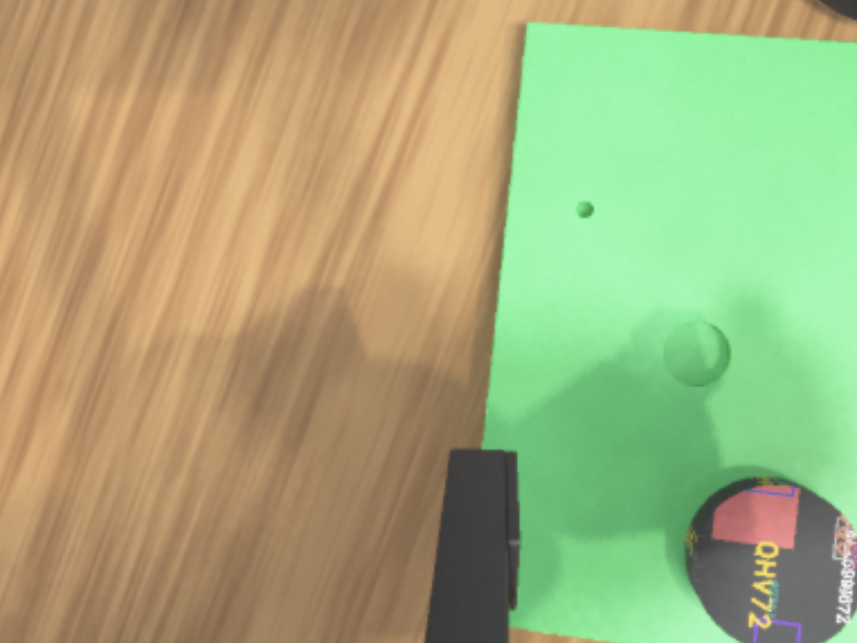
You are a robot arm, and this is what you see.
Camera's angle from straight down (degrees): 10
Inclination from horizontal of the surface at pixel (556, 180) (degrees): 0
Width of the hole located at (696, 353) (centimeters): 2
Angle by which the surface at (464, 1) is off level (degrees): 0
